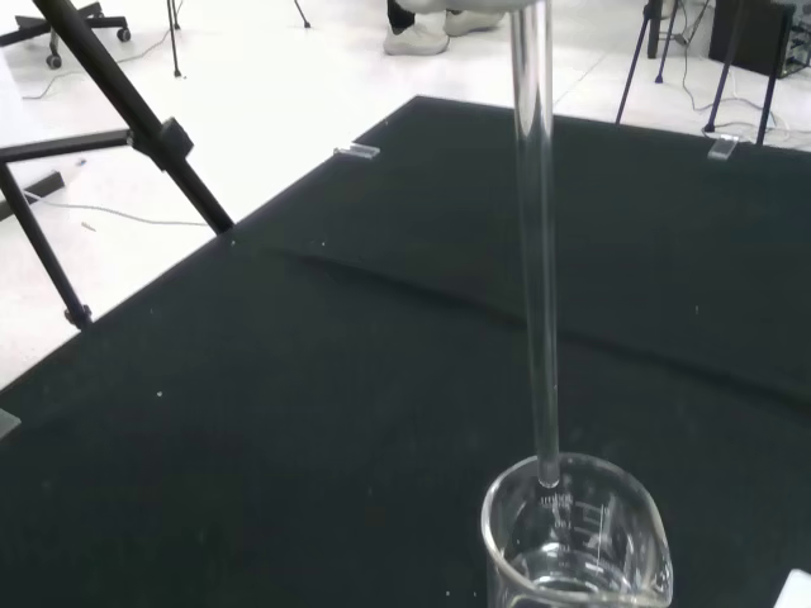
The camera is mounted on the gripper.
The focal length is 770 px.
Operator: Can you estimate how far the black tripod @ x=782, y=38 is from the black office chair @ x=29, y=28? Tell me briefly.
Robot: Straight line: 2.998 meters.
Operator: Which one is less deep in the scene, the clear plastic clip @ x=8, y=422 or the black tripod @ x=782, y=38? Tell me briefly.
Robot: The clear plastic clip is the nearer one.
